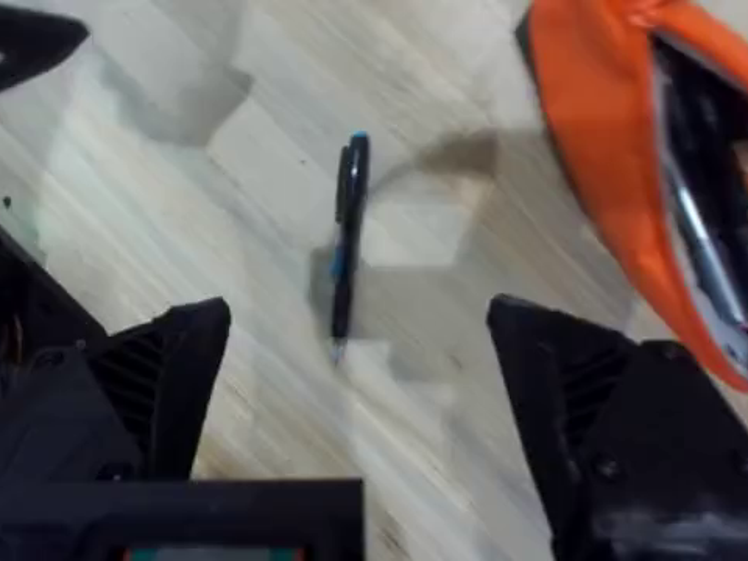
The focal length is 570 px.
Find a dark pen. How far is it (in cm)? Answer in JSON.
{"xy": [352, 173], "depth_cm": 34.4}
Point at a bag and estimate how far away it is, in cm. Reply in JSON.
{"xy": [698, 141], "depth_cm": 27.3}
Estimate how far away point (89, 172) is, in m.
0.389
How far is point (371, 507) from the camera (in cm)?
39.7
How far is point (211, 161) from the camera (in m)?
0.370
